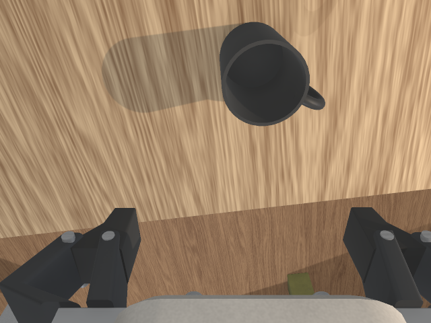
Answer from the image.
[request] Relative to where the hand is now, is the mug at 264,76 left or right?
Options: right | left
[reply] right
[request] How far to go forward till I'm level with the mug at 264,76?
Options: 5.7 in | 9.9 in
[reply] 9.9 in
